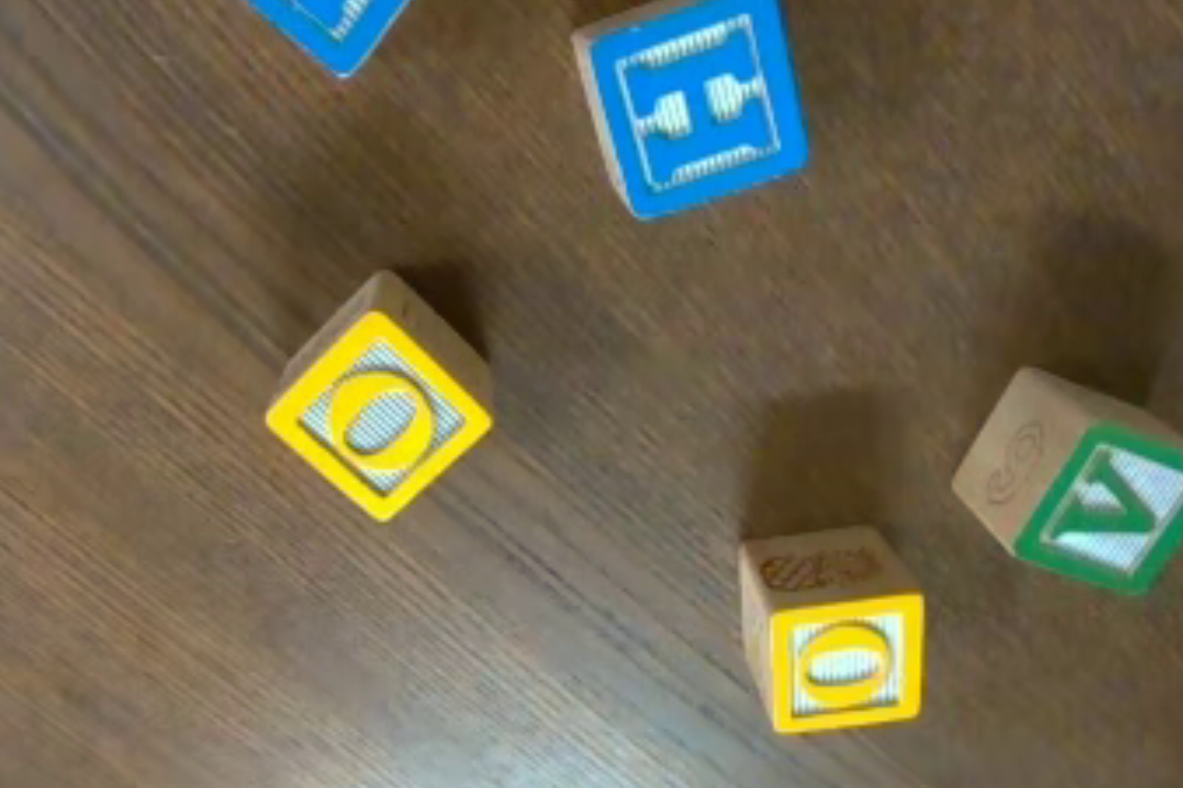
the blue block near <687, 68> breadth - 32mm
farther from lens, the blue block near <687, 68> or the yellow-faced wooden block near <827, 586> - the yellow-faced wooden block
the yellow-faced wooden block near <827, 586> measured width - 34mm
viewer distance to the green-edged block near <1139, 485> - 211mm
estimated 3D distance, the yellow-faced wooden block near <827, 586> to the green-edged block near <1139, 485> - 59mm
